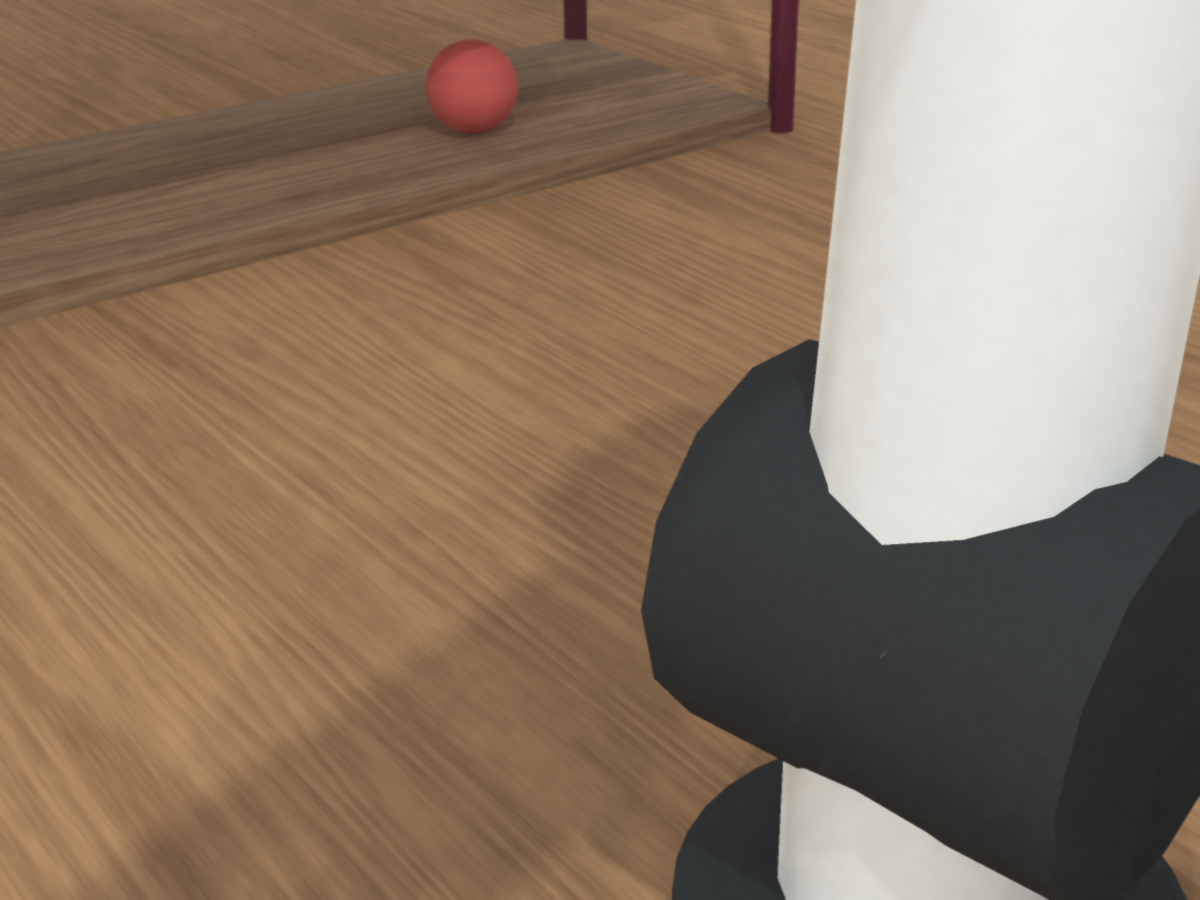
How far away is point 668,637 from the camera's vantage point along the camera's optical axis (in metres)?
0.41

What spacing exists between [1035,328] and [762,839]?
183mm

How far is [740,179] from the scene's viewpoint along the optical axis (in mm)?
1043

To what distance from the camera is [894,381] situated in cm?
35.6

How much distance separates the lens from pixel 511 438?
0.75 meters

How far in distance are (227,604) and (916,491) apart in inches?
13.47

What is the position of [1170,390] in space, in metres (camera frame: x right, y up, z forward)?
(0.120, 0.012, 0.364)

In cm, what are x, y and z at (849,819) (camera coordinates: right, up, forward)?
(5.8, -8.6, 40.3)

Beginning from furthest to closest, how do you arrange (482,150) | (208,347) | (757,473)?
(482,150) → (208,347) → (757,473)

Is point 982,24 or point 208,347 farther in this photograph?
point 208,347

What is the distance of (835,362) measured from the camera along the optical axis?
373mm

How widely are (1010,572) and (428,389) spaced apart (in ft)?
1.54

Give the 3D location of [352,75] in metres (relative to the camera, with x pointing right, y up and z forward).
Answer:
(-0.179, 0.271, 1.254)

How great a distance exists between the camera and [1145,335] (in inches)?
13.65

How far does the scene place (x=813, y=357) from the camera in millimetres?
417

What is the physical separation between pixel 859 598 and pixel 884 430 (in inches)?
1.44

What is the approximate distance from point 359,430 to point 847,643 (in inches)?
16.48

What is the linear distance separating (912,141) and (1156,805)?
0.534ft

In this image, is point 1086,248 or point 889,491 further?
point 889,491

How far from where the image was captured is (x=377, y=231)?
0.97m

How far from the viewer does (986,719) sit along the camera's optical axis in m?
0.35

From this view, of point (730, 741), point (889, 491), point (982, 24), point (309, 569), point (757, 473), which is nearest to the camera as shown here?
point (982, 24)

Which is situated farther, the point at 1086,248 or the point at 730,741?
the point at 730,741
